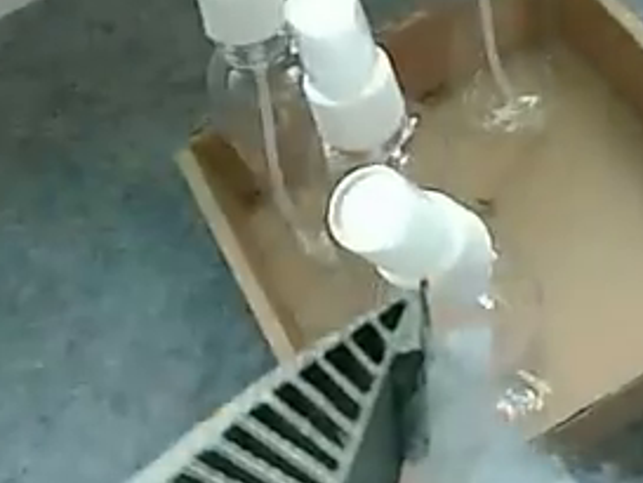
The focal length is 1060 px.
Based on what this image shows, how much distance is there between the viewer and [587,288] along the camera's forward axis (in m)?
0.341

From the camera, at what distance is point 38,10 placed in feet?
1.588

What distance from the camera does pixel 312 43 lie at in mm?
242

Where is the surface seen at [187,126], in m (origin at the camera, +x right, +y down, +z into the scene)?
(-0.053, -0.046, 0.426)

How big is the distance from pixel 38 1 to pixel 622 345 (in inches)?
11.99

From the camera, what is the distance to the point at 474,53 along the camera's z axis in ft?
1.126

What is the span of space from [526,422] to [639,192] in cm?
9.0

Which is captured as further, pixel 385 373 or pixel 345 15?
pixel 345 15

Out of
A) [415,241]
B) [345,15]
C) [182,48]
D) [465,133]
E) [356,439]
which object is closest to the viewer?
[356,439]

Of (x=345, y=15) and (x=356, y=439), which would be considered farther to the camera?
(x=345, y=15)

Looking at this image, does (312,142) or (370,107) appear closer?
(370,107)

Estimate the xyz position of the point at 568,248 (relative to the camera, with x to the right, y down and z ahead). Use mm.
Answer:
(82, 3, 350)

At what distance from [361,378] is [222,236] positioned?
0.741 ft

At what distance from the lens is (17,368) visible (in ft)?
1.281

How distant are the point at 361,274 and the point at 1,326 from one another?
0.132 m

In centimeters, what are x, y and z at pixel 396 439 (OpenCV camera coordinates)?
(0.9, 2.3, 12.7)

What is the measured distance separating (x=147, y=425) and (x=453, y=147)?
141 mm

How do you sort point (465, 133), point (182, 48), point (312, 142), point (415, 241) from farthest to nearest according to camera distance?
point (182, 48) → point (465, 133) → point (312, 142) → point (415, 241)

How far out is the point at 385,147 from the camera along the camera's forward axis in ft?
0.889

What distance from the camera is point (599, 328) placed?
333 mm

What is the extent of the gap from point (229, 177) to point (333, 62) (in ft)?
0.474

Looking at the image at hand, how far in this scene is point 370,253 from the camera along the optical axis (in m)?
0.206

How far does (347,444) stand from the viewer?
0.111 meters
